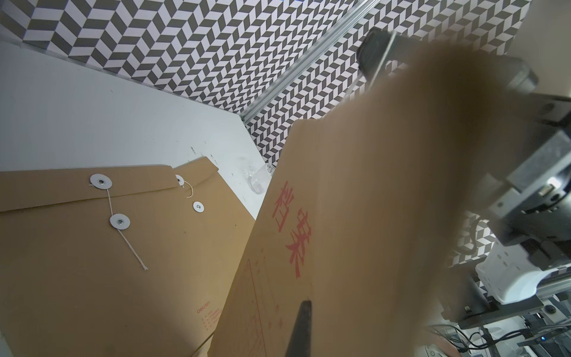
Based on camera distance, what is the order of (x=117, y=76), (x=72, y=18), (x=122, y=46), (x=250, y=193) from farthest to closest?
(x=250, y=193) > (x=117, y=76) > (x=122, y=46) > (x=72, y=18)

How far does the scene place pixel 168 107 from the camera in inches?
19.05

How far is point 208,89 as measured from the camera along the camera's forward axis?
0.594 meters

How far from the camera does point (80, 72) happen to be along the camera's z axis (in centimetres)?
35.7

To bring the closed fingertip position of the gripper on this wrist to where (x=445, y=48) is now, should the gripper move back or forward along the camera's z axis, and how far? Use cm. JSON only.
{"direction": "back", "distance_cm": 3.1}

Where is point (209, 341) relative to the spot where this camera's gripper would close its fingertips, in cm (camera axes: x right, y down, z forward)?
(-15.6, 18.0, 23.3)

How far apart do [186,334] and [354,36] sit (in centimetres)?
85.6

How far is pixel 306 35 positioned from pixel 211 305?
73.2cm

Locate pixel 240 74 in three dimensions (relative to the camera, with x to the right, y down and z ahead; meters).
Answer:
(-0.192, -0.342, 0.616)

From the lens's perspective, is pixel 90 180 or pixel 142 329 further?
pixel 90 180

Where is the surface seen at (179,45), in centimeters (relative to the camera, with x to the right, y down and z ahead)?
(-27.6, -30.8, 44.5)

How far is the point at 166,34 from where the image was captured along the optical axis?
413 millimetres

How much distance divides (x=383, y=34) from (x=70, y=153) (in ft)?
1.420

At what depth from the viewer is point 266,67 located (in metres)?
0.653

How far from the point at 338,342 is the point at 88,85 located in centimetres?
54.2

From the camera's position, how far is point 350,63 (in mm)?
687

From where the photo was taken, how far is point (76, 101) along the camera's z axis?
0.334 m

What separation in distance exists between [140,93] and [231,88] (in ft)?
0.886

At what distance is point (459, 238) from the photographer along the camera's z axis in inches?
2.53

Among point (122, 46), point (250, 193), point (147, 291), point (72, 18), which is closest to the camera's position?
point (147, 291)

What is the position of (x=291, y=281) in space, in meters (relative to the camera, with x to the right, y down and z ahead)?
(-0.007, 0.047, 0.112)

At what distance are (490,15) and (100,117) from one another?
979mm

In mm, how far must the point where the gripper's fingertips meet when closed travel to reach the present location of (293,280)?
18

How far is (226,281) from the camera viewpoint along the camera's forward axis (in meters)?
0.406

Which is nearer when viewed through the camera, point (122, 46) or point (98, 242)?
point (98, 242)

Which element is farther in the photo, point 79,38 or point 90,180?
point 79,38

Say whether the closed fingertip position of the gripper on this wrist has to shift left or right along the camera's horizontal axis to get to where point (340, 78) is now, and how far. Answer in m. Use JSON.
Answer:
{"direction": "right", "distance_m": 0.132}
